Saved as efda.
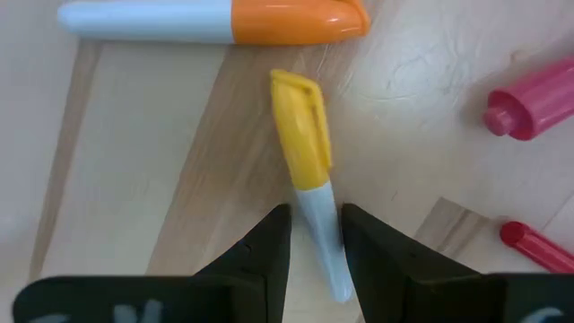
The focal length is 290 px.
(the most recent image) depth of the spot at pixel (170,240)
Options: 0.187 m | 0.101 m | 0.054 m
0.101 m

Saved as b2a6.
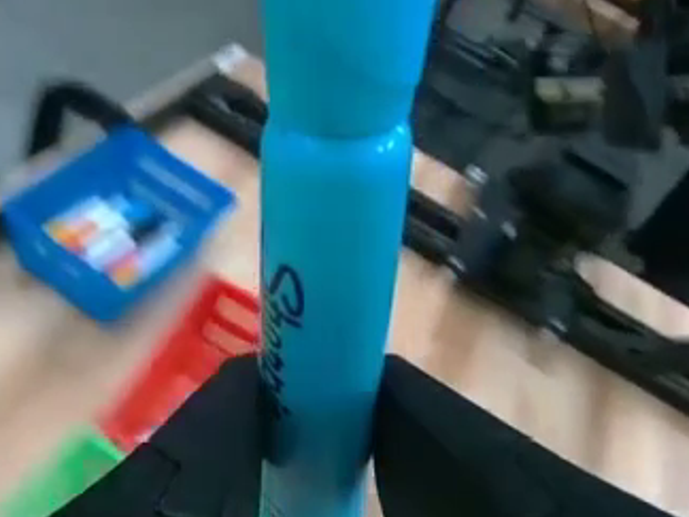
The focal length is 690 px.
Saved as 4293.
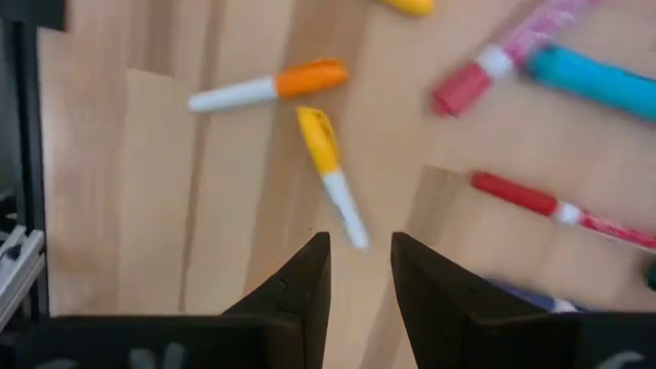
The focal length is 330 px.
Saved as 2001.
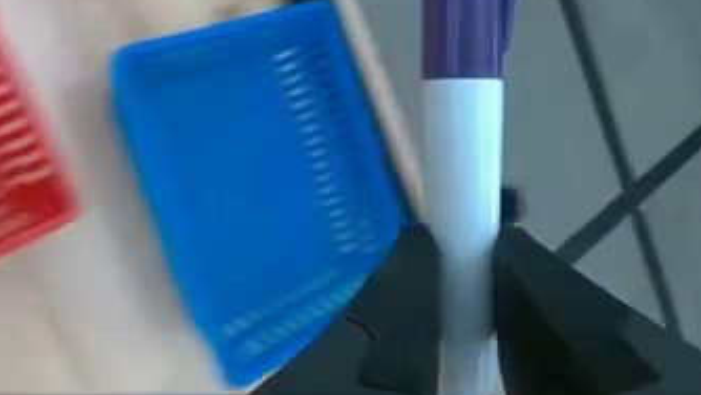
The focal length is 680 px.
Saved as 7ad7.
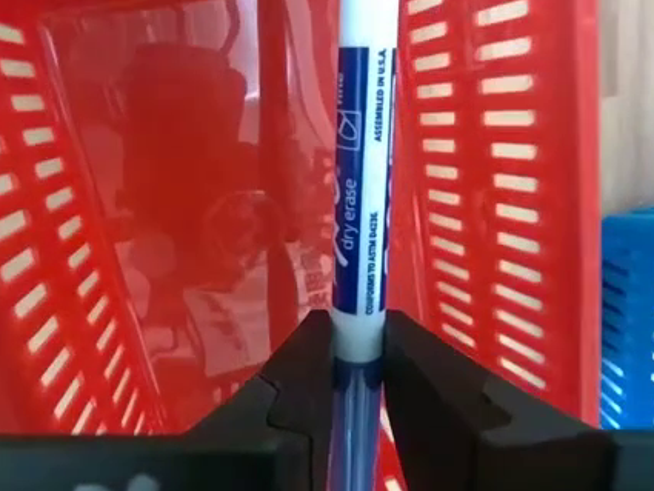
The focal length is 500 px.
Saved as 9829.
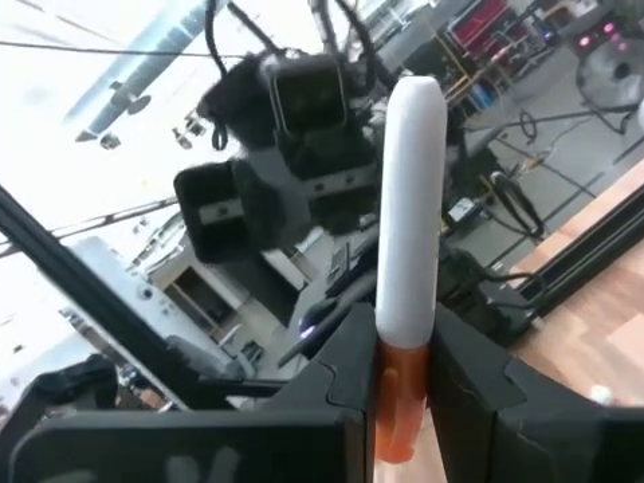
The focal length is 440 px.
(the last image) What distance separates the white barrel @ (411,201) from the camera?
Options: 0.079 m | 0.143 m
0.079 m

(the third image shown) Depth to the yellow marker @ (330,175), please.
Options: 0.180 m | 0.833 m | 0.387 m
0.180 m

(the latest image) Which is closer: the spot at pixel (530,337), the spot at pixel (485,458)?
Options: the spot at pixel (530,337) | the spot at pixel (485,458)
the spot at pixel (485,458)

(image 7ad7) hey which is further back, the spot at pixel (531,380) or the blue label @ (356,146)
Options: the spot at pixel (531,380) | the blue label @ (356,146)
the spot at pixel (531,380)

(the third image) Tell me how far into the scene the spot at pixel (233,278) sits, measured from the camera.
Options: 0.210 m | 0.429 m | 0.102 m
0.210 m

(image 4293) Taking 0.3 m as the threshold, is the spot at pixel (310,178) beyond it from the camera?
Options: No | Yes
No

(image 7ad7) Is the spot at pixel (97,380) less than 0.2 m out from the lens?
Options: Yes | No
Yes

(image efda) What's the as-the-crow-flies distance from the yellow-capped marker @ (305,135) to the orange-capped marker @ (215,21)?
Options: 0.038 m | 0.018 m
0.038 m

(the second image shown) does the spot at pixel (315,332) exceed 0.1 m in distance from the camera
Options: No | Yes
No

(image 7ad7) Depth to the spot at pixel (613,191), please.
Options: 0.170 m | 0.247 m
0.170 m

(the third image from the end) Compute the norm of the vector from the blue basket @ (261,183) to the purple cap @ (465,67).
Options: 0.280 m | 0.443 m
0.280 m

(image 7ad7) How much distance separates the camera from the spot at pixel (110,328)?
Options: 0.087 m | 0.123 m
0.123 m

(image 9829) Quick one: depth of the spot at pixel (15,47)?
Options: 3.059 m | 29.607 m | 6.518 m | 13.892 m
3.059 m

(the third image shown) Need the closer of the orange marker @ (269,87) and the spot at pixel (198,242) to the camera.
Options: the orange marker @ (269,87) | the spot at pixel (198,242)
the orange marker @ (269,87)

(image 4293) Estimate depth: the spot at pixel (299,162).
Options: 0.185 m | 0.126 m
0.185 m

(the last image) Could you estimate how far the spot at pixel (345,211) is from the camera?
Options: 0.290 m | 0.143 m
0.290 m

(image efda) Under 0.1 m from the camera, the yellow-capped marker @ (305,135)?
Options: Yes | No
Yes

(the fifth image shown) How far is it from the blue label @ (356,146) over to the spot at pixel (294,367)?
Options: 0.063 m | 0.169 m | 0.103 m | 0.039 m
0.039 m

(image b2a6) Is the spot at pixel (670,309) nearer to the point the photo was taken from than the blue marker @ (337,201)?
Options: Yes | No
No

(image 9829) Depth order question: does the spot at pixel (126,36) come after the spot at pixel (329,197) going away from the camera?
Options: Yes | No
Yes

